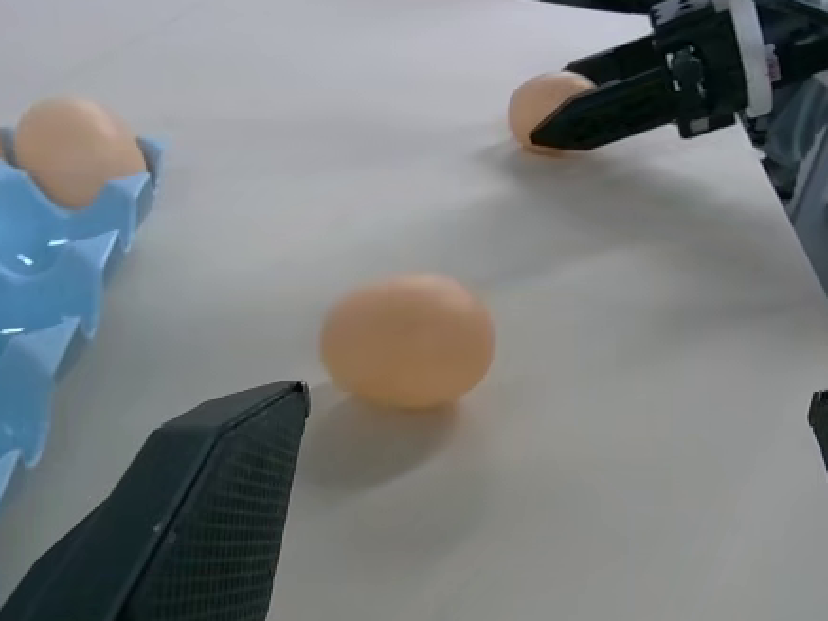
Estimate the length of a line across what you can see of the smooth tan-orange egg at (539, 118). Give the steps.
True size ≈ 4.0 cm
Edges: (526, 148), (561, 73)
Size in pixels = √((561 - 526)² + (148 - 73)²) = 83 px
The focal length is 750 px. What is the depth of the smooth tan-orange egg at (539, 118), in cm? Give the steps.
Depth = focal length × true size / size in pixels = 750 × 4.0 / 83 = 36.1 cm
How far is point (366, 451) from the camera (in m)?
0.202
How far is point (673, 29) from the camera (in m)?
0.339
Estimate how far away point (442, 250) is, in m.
0.294
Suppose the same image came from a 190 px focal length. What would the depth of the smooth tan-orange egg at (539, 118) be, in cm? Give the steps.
Depth = focal length × true size / size in pixels = 190 × 4.0 / 83 = 9.2 cm
